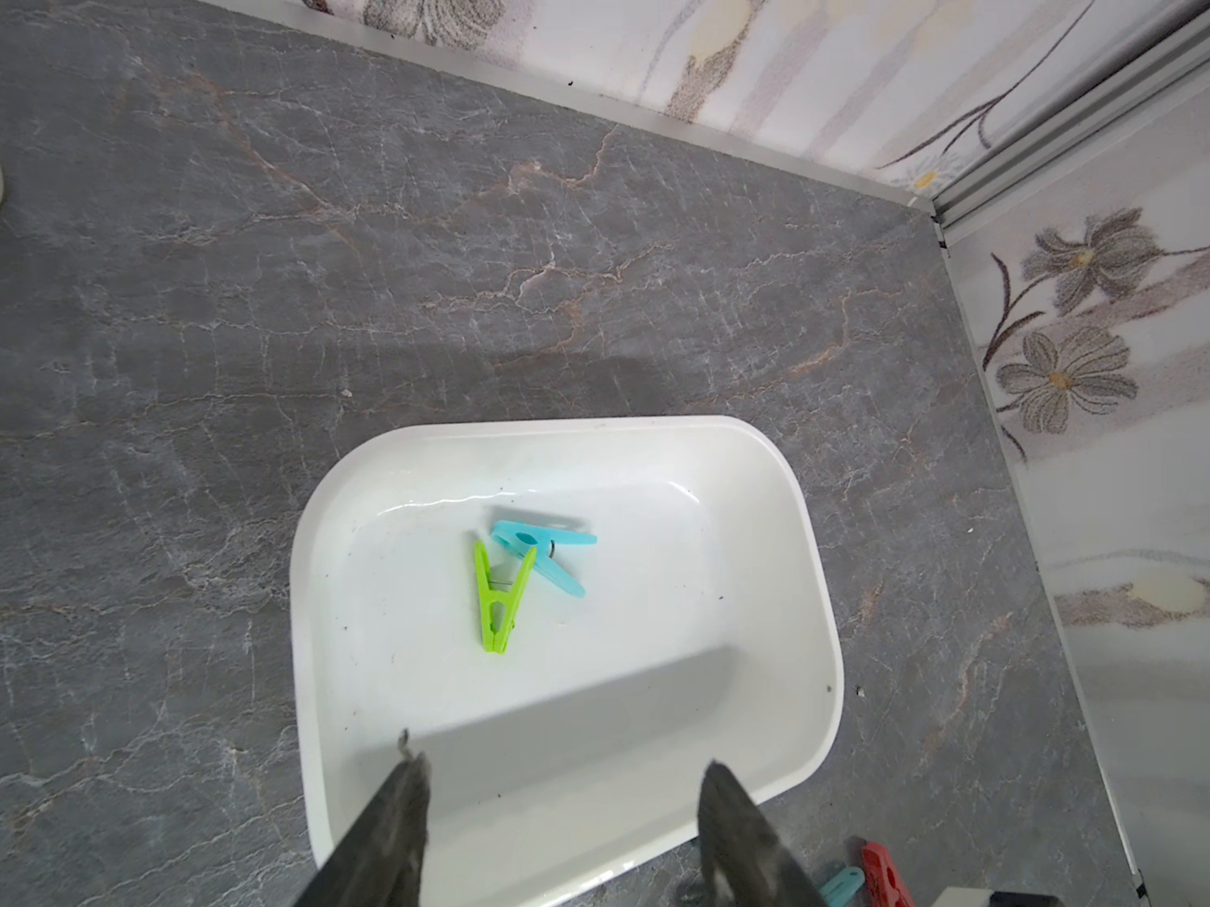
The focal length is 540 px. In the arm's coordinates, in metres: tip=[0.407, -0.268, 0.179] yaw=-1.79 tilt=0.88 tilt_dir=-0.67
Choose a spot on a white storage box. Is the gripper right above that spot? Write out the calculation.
White storage box: at (810, 586)
Going straight down, the gripper lands at: (385, 708)
Gap right in the image ~ 0.192 m
Gap up in the image ~ 0.051 m
Image right, in the arm's axes = (cos(yaw), sin(yaw)) = (cos(-1.79), sin(-1.79)) = (-0.217, -0.976)
Image up, in the arm's axes = (-sin(yaw), cos(yaw)) = (0.976, -0.217)
Move = gap right * image right + gap up * image up = 0.192 * (-0.217, -0.976) + 0.051 * (0.976, -0.217) = (0.008, -0.198) m
Goal = tip + move = (0.407, -0.268) + (0.008, -0.198) = (0.415, -0.466) m
Length of the move = sqrt(0.008**2 + (-0.198)**2) = 0.198 m
Lined up (within 0.02 m)? 0.198 >= 0.02, so no
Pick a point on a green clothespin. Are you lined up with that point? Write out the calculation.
Green clothespin: at (499, 598)
Going straight down, the gripper lands at: (385, 708)
Gap right in the image ~ 0.045 m
Gap up in the image ~ 0.044 m
Image right, in the arm's axes = (cos(yaw), sin(yaw)) = (cos(-1.79), sin(-1.79)) = (-0.217, -0.976)
Image up, in the arm's axes = (-sin(yaw), cos(yaw)) = (0.976, -0.217)
Move = gap right * image right + gap up * image up = 0.045 * (-0.217, -0.976) + 0.044 * (0.976, -0.217) = (0.033, -0.053) m
Goal = tip + move = (0.407, -0.268) + (0.033, -0.053) = (0.440, -0.321) m
Length of the move = sqrt(0.033**2 + (-0.053)**2) = 0.062 m
Lined up (within 0.02 m)? 0.062 >= 0.02, so no
